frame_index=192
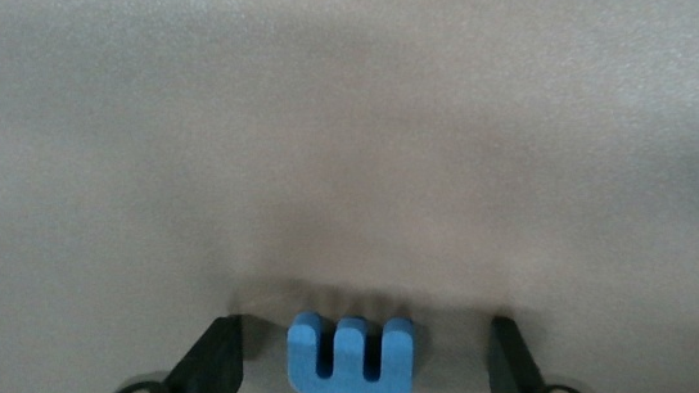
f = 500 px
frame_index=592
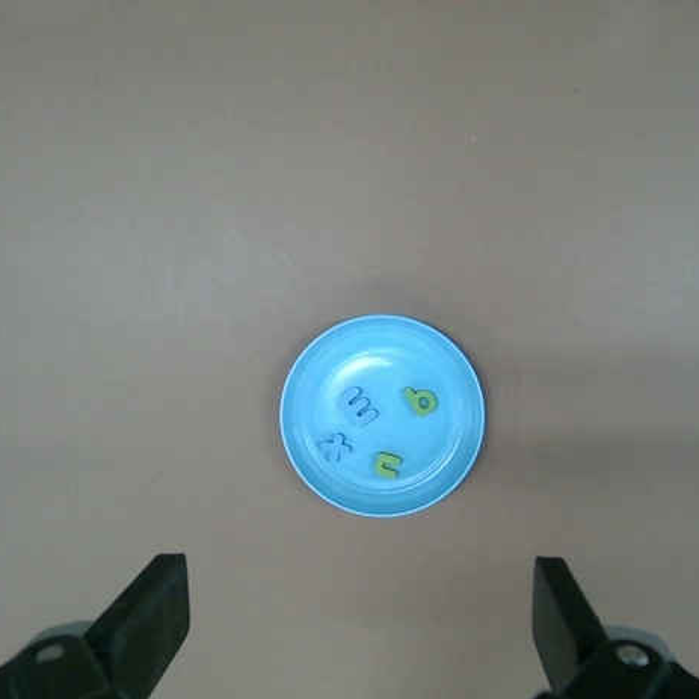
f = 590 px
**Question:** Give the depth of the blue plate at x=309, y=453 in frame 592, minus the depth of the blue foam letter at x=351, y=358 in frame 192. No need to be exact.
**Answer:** 45 cm

